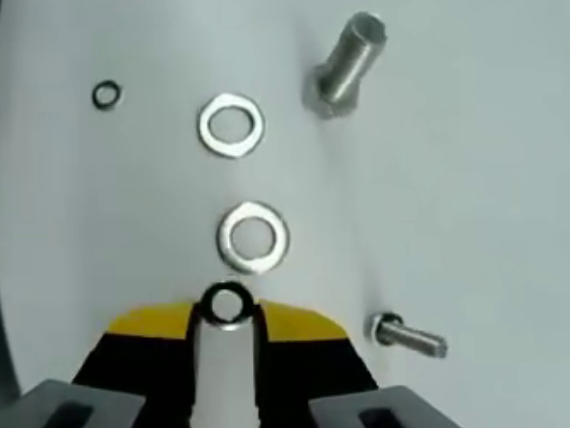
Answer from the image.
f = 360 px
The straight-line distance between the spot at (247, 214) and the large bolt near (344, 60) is 3 in.
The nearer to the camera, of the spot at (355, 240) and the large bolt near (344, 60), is the large bolt near (344, 60).
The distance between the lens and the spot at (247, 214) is 7 in.
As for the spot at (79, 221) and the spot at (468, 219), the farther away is the spot at (468, 219).
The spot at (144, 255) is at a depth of 7 in.
